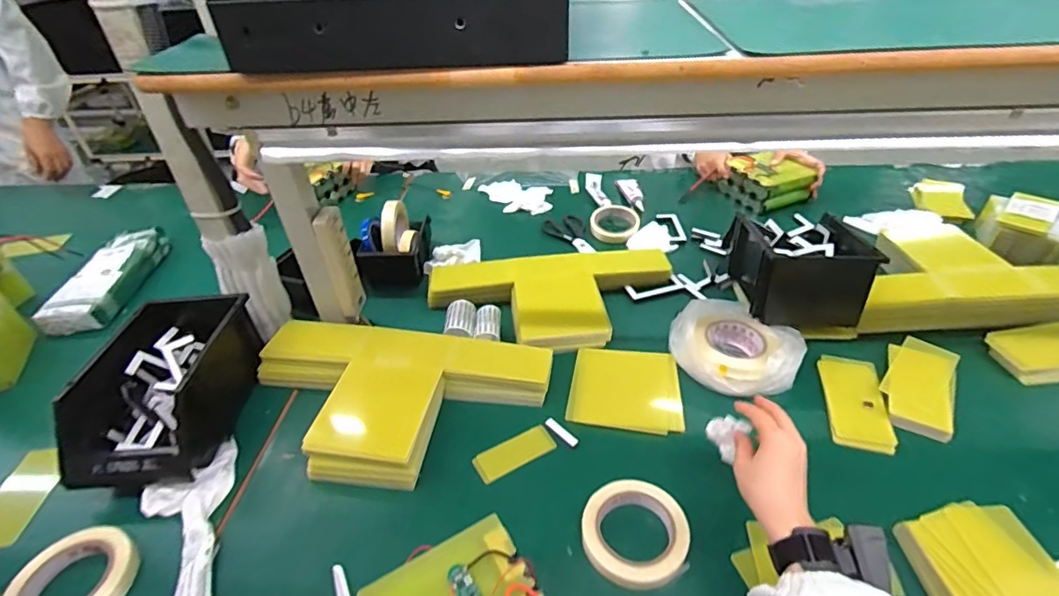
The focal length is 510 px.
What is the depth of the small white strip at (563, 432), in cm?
67.8
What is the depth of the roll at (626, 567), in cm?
56.1
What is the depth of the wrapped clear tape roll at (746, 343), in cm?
75.4
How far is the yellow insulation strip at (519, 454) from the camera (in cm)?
66.0
